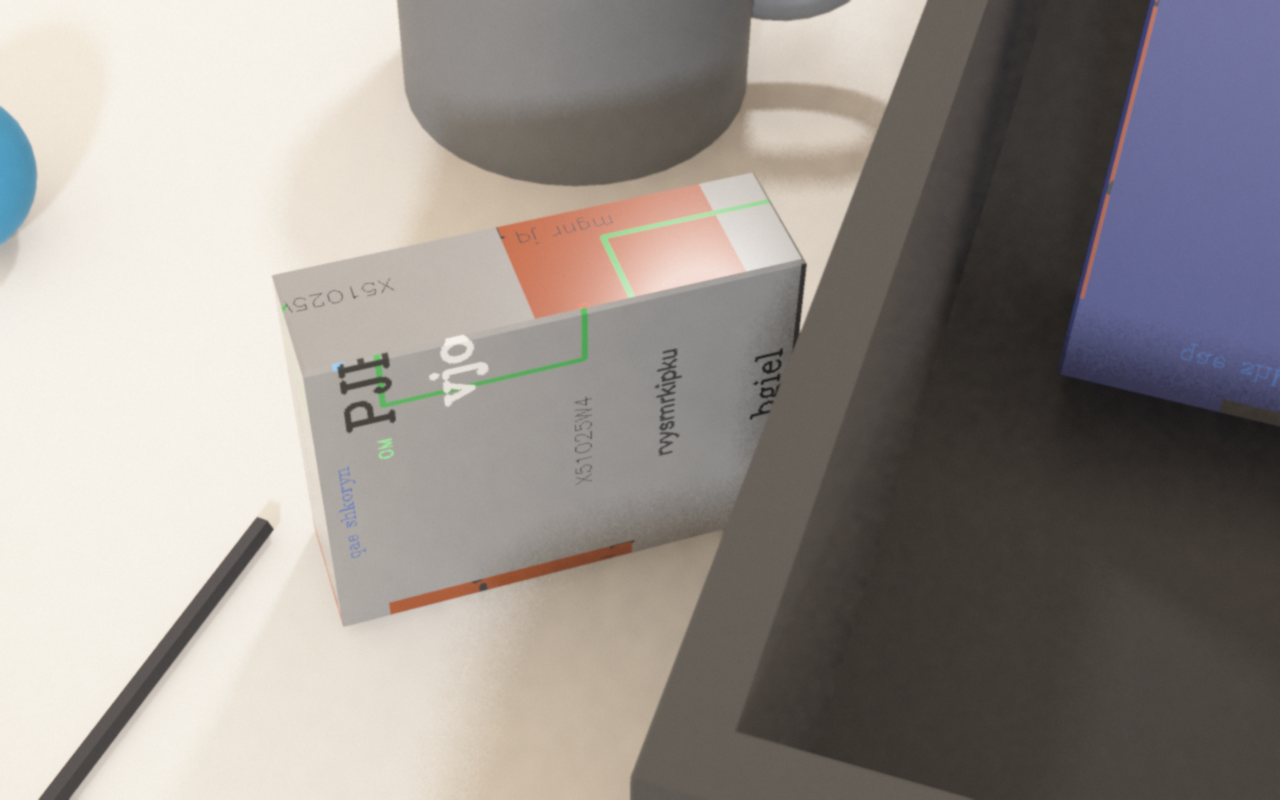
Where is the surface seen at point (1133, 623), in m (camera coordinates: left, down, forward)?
(-0.098, 0.044, 0.382)

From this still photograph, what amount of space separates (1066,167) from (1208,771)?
0.172 m

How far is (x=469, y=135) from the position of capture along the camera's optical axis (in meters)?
0.471

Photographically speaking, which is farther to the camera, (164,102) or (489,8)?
(164,102)

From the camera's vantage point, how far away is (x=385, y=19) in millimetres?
518

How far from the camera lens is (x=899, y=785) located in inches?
8.72

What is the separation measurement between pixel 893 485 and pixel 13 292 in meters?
0.206

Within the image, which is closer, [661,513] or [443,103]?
[661,513]

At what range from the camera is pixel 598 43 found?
0.442m

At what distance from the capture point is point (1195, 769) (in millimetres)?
360

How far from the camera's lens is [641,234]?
13.92 inches

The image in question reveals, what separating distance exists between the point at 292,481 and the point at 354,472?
62 mm

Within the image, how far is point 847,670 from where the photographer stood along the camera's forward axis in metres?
0.374

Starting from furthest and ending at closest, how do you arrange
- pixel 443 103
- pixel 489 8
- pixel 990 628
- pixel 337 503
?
1. pixel 443 103
2. pixel 489 8
3. pixel 990 628
4. pixel 337 503

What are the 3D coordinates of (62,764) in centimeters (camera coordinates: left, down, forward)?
(10.7, 6.8, 36.0)

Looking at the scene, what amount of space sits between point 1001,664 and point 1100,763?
0.089ft

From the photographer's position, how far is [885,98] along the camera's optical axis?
1.635 ft
